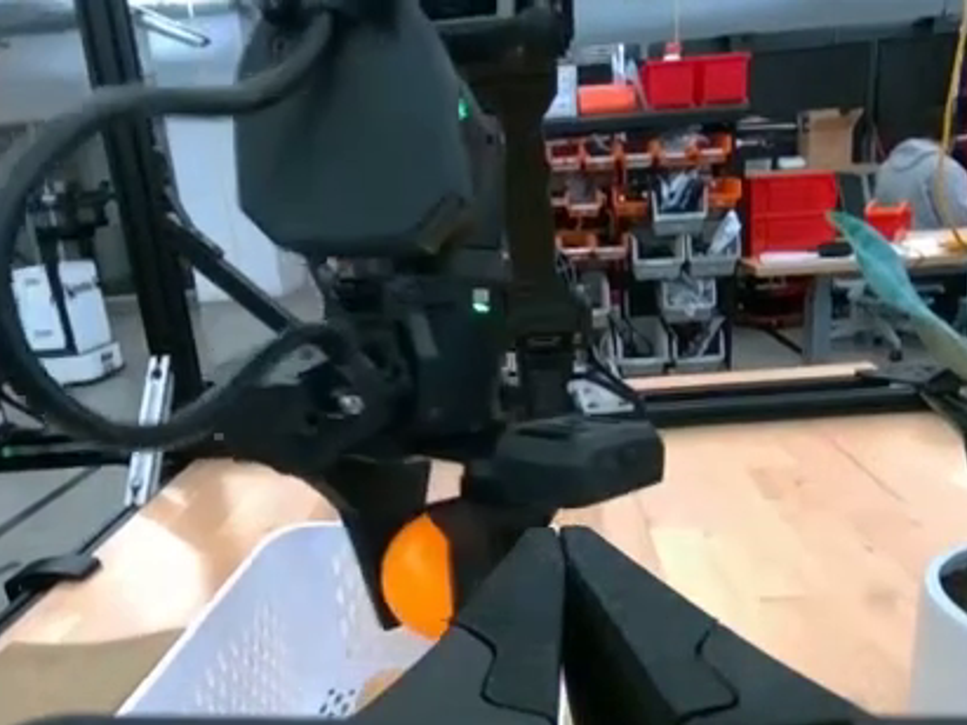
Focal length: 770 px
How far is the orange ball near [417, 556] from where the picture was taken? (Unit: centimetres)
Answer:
Close to 28.8 cm.
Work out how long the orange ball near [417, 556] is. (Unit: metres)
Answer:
Roughly 0.043 m at its longest.
